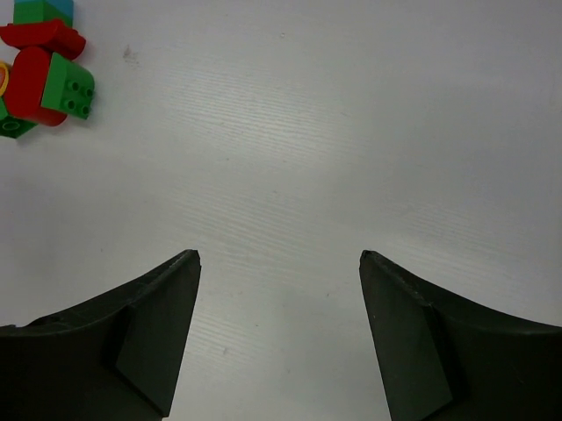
**After a 35 centimetres push forward along its pointing axis, is the end effector still shy of the green brick at (33, 15)?**
No

**After a 9 centimetres push forward along its pointing axis, is the end effector still shy of the green lego at (68, 87)?**
Yes

**How far laterally do the gripper fingers have to travel to be aligned with the green brick at (33, 15) (centimeters)? Reply in plain English.**
21.2 centimetres left or so.

**Left/right offset of the green lego at (68, 87) with respect to the end effector (centimeters)? Reply in plain English.**
Roughly 17.8 centimetres left.

